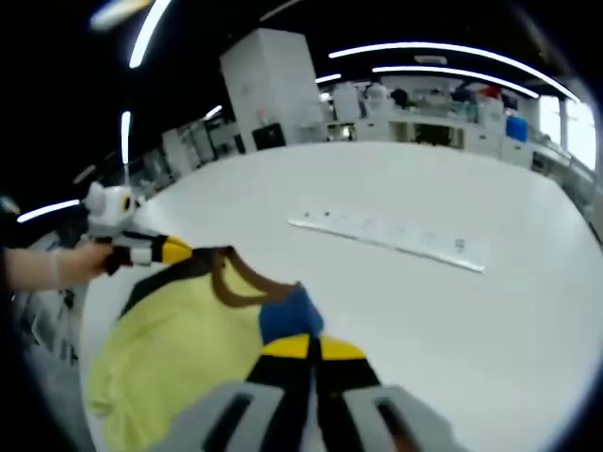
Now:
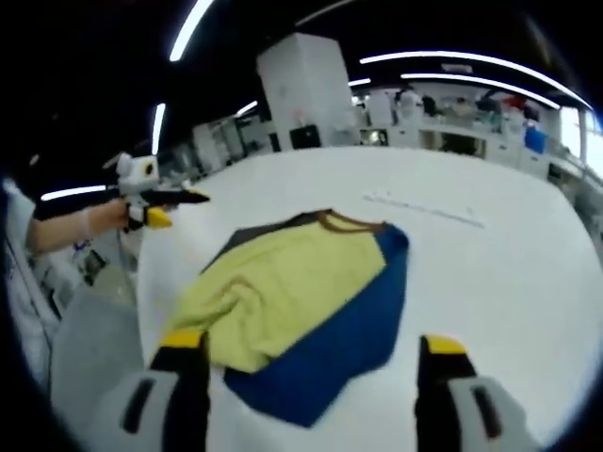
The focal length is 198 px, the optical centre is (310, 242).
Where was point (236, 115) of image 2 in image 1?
[206, 118]
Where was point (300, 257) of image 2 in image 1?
[177, 341]
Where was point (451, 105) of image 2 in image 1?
[425, 97]
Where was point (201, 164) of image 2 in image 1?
[170, 170]
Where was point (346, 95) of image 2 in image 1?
[312, 91]
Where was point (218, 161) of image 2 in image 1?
[187, 166]
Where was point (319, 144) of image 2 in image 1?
[284, 143]
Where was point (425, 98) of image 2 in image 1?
[397, 91]
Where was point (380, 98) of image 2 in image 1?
[347, 91]
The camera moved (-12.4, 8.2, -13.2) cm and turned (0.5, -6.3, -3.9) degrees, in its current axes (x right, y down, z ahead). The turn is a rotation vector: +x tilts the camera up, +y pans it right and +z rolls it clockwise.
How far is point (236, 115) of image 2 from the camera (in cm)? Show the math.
In image 1: (206, 118)
Lens distortion: too large to triangulate
Depth ≈ 458.0 cm
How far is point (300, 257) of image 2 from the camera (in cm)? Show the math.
In image 1: (177, 341)
Lens distortion: too large to triangulate
Depth ≈ 31.7 cm
